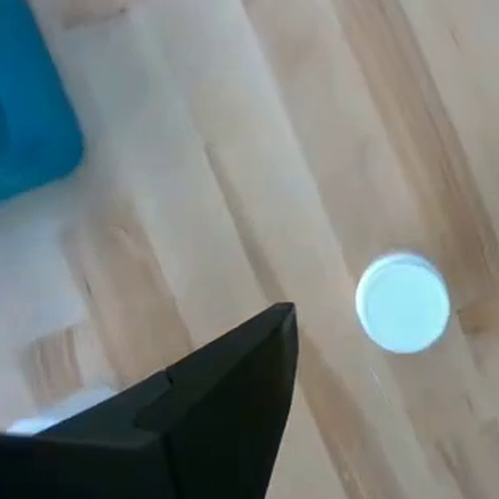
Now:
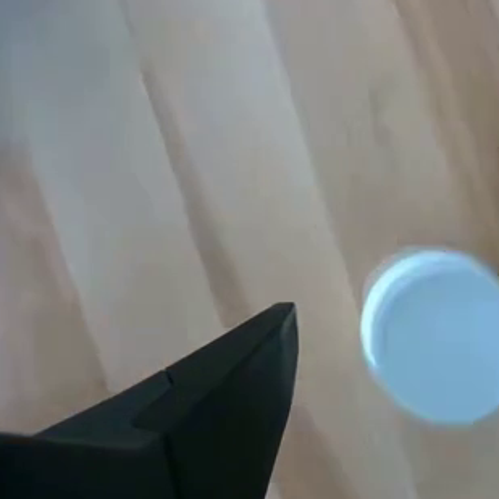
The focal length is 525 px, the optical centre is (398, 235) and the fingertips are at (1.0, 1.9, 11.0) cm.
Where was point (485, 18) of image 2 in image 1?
[428, 88]
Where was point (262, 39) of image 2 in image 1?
[280, 115]
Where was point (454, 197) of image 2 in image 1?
[416, 213]
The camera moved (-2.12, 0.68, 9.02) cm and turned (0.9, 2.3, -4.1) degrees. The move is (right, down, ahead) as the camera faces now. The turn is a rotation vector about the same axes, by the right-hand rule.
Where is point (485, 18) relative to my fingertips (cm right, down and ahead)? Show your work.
Same point in image 1: (428, 88)
Lens distortion: small
Without the rotation = (428, 88) rotated by (-0.9, -2.3, 4.1) degrees = (417, 99)
Parallax in y = 99 - 18 = 81 px
Pixels from centre = 99 - 235 = -136 px
Depth = (focal length · move down - pixels from centre · move ahead) / parallax = (525 · 0.68 - (-136) · 9.02) / 81 = (357 - (-1226.72)) / 81 = 1583.72 / 81 = 19.6 cm
Right of the camera = (x - centre x) · depth / focal length = (485 - 398) · 19.6 / 525 = 3.2 cm
Down from the camera = (y - centre y) · depth / focal length = (18 - 235) · 19.6 / 525 = -8.1 cm
From the fingertips = (right, down, depth) - fingertips = (3.2, -8.1, 19.6) - (1.0, 1.9, 11.0) = (2.2, -10.0, 8.6) cm
Between the fingers? no
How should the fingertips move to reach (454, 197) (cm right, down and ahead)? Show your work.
Same point in image 1: (416, 213)
Lens distortion: small
Without the rotation = (416, 213) rotated by (-0.9, -2.3, 4.1) degrees = (396, 222)
Parallax in x = 396 - 454 = -58 px
Pixels from centre = 396 - 398 = -2 px
Depth = (focal length · move right - pixels from centre · move ahead) / parallax = (525 · (-2.12) - (-2) · 9.02) / (-58) = (-1113 - (-18.04)) / (-58) = -1094.96 / (-58) = 18.9 cm
Right of the camera = (x - centre x) · depth / focal length = (454 - 398) · 18.9 / 525 = 2.0 cm
Down from the camera = (y - centre y) · depth / focal length = (197 - 235) · 18.9 / 525 = -1.4 cm
From the fingertips = (right, down, depth) - fingertips = (2.0, -1.4, 18.9) - (1.0, 1.9, 11.0) = (1.0, -3.3, 7.9) cm
Between the fingers? no
